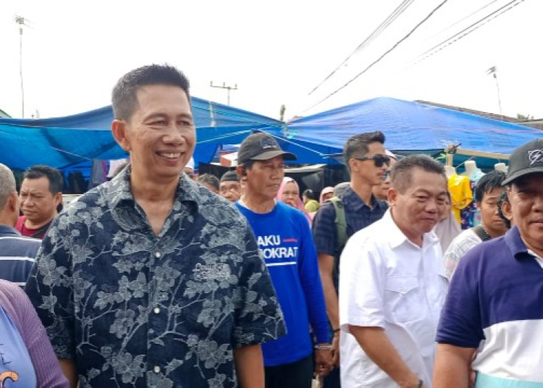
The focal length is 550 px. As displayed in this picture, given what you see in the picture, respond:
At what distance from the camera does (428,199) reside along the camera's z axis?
274 centimetres

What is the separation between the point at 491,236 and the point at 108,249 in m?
2.75

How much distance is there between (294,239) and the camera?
3.33 m

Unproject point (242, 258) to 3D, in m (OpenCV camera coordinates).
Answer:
(-0.10, 0.23, 1.95)

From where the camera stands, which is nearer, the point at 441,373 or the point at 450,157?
the point at 441,373

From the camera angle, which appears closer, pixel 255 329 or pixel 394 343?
pixel 255 329

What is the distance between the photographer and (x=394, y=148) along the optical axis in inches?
366

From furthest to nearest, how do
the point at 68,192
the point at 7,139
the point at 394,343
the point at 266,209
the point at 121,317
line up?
the point at 68,192 → the point at 7,139 → the point at 266,209 → the point at 394,343 → the point at 121,317

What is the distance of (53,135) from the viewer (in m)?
7.02

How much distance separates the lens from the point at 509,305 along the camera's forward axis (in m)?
1.81

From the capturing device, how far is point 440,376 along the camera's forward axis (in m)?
2.01

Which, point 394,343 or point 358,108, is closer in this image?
point 394,343

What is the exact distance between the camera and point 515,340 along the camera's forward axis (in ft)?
5.93

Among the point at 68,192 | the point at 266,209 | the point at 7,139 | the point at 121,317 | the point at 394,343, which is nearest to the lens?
the point at 121,317

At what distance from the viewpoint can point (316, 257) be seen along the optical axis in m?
3.45

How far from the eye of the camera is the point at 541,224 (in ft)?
6.07

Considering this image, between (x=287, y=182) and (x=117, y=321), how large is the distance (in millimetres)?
5078

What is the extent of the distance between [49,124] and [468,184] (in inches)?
203

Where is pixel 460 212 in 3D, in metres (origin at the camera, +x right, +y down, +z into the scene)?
(2.09, 0.20, 6.08)

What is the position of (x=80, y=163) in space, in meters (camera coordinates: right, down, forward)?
(-2.85, -0.46, 8.19)

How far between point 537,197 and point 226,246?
1077mm

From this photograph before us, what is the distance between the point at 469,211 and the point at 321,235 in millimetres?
3129

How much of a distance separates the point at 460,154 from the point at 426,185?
265 inches
